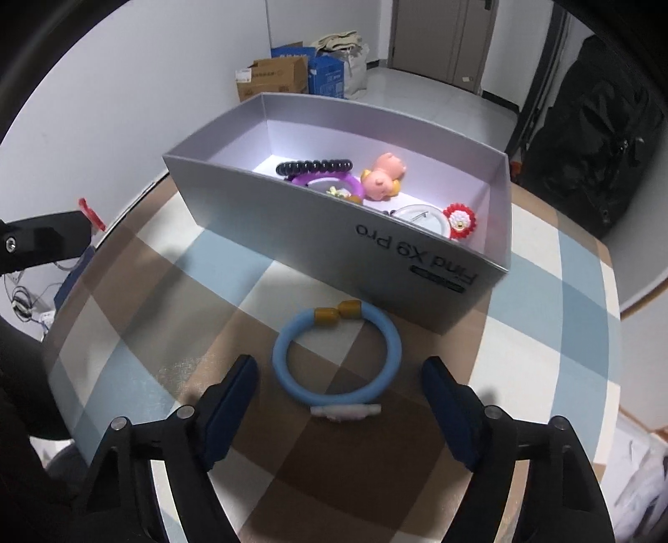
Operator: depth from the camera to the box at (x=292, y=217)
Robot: Around 104 mm
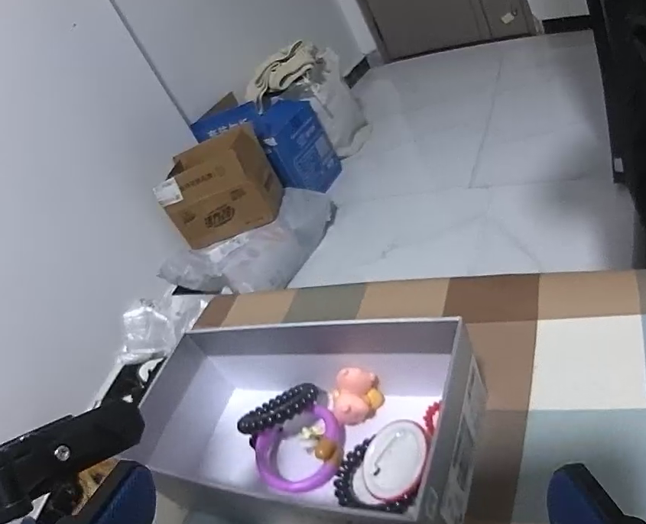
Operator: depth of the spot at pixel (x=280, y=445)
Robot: Around 261 mm
